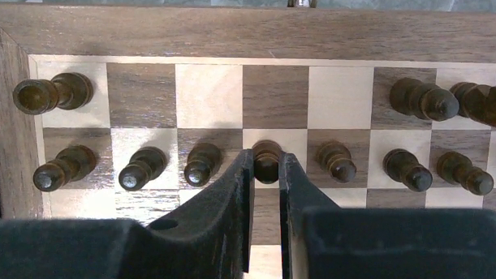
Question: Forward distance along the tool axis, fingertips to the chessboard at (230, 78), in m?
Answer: 0.037

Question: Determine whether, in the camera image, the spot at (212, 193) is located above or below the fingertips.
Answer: below

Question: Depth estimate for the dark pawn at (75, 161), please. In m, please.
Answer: 0.153

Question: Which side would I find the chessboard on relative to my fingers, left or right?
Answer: left

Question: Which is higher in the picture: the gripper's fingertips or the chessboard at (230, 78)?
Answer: the chessboard at (230, 78)

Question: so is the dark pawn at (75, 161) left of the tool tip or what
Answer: yep

